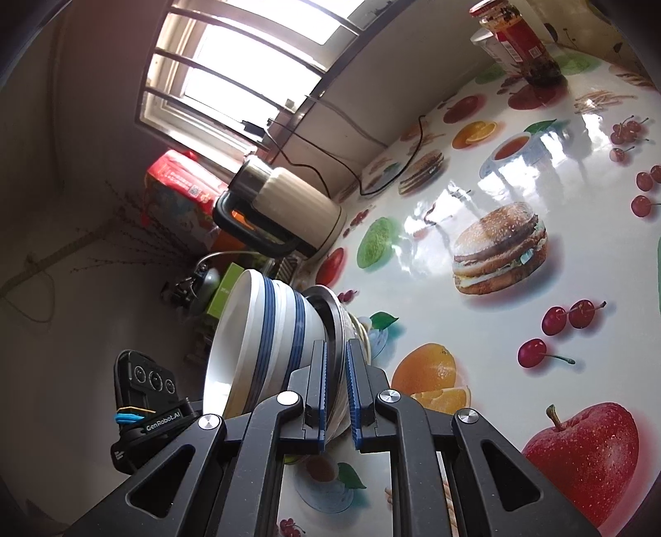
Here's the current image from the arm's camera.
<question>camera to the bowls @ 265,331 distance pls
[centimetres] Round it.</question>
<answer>12 cm</answer>
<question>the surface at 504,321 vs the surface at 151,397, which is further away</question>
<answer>The surface at 151,397</answer>
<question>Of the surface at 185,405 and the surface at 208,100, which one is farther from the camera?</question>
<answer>The surface at 208,100</answer>
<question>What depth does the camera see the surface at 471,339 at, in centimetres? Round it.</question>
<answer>16 cm</answer>
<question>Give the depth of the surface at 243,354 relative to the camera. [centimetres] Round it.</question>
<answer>11 cm</answer>
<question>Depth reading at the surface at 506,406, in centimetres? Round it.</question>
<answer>12 cm</answer>
